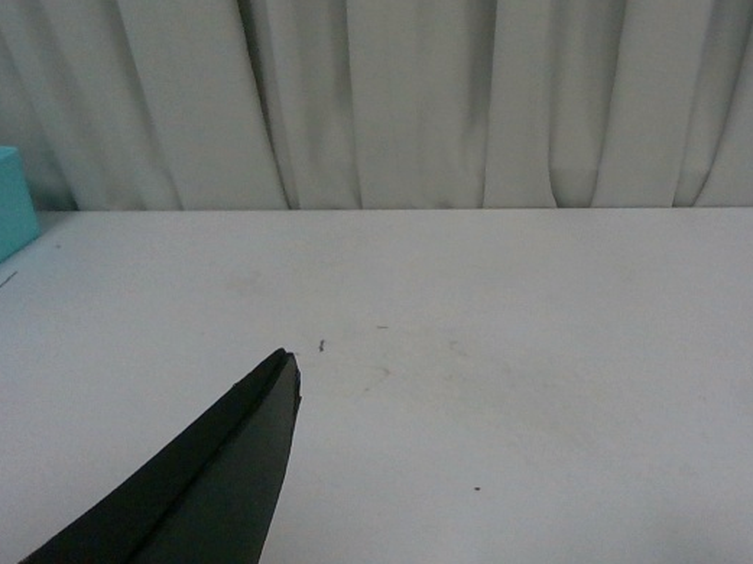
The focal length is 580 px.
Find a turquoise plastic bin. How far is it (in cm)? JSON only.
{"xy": [16, 220], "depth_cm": 59.7}
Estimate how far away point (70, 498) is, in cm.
36.2
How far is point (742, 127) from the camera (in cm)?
59.7
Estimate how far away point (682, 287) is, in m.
0.552
